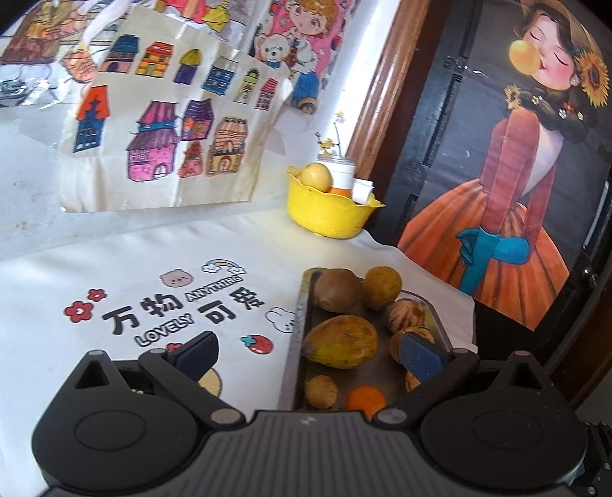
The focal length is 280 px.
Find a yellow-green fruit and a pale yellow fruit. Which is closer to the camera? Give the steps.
Yellow-green fruit: at (343, 342), depth ≈ 23.7 cm
Pale yellow fruit: at (315, 175), depth ≈ 48.4 cm
Comparison: 23.7 < 48.4
Closer: yellow-green fruit
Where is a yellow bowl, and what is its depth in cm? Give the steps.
Position in the image: (330, 214)
Endpoints: (287, 199), (367, 220)
Size in the image = √((367 - 287)² + (220 - 199)²) = 83 px
True size ≈ 16.4 cm
Depth = focal length × true size / size in the image = 280 × 16.4 / 83 = 55.3 cm
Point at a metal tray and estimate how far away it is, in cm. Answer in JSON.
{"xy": [383, 373], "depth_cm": 27.3}
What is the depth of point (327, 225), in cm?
53.9
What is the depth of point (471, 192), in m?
0.727
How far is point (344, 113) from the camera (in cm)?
61.8
